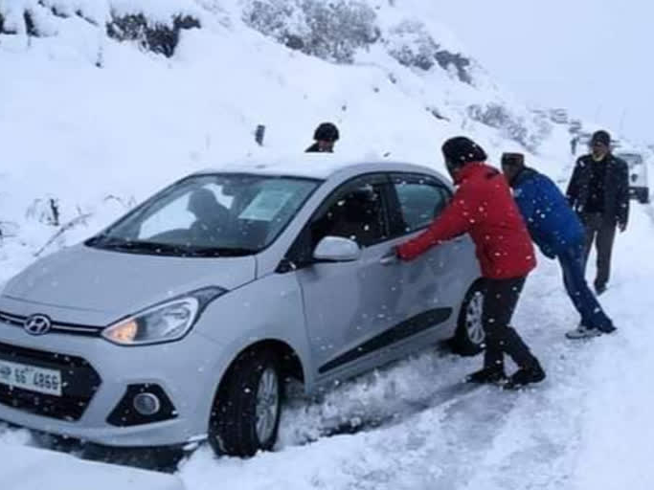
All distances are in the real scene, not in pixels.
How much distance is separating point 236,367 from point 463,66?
142 ft

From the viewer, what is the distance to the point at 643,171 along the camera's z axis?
21.1m

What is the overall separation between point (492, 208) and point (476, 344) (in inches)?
61.5

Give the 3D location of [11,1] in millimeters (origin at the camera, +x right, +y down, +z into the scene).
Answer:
(-4625, -3568, 12551)

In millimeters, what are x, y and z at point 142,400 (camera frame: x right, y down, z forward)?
(-869, 732, 4024)

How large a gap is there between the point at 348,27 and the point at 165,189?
29221mm

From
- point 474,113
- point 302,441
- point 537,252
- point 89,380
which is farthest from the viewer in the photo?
point 474,113

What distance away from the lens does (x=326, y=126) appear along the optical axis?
7814 mm

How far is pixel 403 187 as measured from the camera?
19.7 feet

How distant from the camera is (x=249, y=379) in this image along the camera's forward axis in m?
4.32

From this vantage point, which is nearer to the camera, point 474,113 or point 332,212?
point 332,212

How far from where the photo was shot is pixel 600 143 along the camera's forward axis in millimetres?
8143

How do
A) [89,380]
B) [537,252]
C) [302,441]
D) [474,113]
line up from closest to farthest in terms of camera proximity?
[89,380] < [302,441] < [537,252] < [474,113]

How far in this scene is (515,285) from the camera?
5.72 meters

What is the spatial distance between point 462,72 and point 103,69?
3410cm

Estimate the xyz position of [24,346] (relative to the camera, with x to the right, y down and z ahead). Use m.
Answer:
(-1.46, 0.49, 4.14)

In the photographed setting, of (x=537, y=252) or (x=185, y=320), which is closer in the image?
(x=185, y=320)

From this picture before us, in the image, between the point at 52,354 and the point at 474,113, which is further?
the point at 474,113

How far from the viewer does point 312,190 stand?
16.9 feet

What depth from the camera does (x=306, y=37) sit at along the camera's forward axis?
95.7 ft

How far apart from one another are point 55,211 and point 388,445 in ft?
18.7

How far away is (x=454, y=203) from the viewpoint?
557 centimetres

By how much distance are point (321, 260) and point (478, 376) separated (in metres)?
1.75
